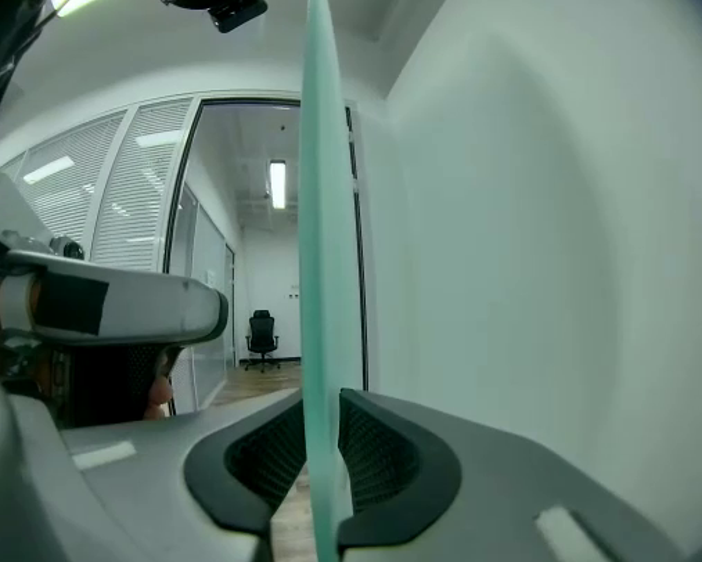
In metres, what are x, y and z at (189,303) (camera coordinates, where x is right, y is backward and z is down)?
(-0.061, -0.066, 0.008)

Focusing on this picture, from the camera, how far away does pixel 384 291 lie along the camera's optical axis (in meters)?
0.862

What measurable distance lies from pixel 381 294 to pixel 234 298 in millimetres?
3676

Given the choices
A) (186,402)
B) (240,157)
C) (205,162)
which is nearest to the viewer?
(186,402)

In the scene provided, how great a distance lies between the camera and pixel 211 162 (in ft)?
6.448

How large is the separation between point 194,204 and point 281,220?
102.23 inches

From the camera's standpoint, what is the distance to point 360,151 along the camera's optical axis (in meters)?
0.922

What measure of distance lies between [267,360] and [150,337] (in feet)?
13.638

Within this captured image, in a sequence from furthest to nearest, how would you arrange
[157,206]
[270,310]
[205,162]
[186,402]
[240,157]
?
[270,310]
[240,157]
[205,162]
[186,402]
[157,206]

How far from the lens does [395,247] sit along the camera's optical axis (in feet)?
2.941

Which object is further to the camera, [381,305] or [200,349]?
[200,349]

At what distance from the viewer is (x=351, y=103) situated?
958mm

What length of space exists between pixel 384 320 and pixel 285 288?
357.1cm

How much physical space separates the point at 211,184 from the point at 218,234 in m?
0.700

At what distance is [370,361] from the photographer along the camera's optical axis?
815 mm

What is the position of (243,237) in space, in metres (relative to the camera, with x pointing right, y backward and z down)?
(-2.203, -3.938, -0.920)

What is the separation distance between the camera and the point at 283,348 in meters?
3.901

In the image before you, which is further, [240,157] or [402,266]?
[240,157]

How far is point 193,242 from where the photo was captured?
1705mm

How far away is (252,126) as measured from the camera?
2184mm

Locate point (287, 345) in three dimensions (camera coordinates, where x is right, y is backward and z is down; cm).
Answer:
(-126.8, -393.7, 128.9)

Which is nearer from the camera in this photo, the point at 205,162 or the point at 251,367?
the point at 205,162
